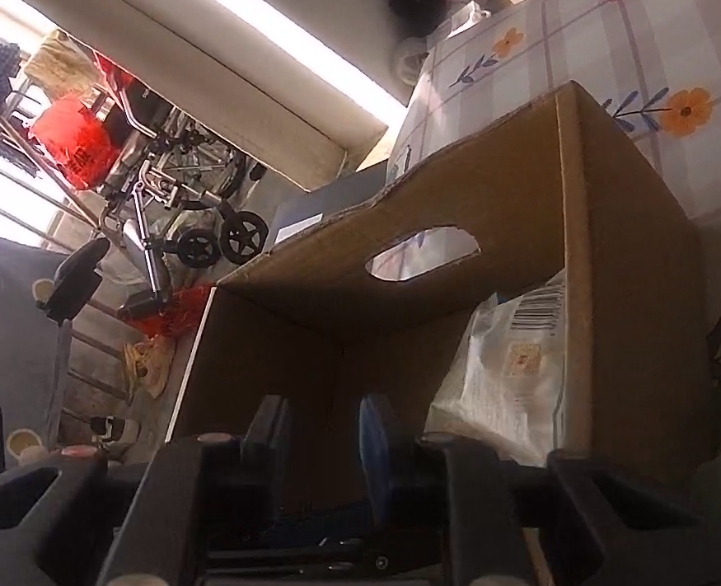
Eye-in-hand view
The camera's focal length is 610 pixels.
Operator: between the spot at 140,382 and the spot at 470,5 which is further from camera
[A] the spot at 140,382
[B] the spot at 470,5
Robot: A
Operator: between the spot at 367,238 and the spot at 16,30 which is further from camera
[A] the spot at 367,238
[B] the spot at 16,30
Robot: B
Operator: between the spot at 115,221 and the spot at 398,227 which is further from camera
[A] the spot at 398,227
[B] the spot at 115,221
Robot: B
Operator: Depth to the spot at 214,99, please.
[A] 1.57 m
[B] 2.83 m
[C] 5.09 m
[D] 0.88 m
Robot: A
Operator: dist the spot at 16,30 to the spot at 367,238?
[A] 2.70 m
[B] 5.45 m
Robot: A
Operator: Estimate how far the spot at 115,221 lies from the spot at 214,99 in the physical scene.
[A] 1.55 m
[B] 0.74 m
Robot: B
